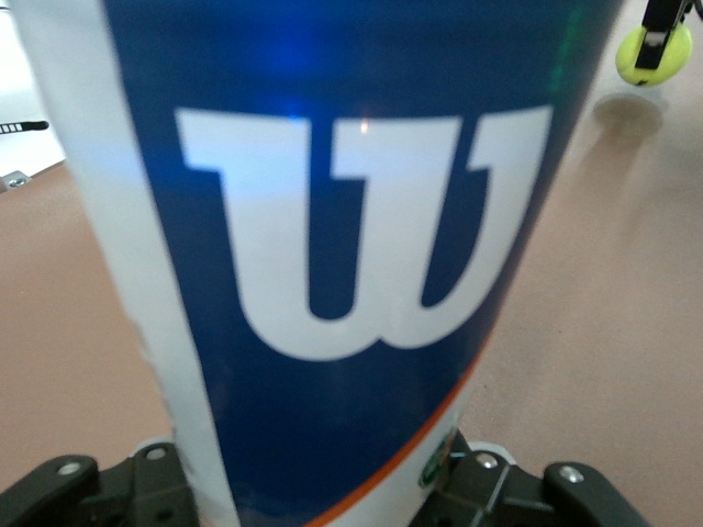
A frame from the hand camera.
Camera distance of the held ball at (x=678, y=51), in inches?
16.9
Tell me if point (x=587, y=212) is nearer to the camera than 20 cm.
no
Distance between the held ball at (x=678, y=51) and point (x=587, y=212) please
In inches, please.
9.8
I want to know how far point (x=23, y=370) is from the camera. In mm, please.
229
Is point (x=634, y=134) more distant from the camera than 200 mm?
yes
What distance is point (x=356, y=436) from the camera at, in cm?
6.8
